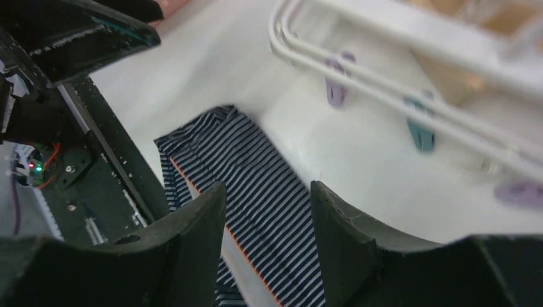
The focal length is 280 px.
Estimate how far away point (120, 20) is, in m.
0.186
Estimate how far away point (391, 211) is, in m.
0.260
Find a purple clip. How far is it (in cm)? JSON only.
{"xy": [523, 192], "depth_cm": 22.3}
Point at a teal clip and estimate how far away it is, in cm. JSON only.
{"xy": [423, 135], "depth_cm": 24.0}
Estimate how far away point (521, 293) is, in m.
0.030
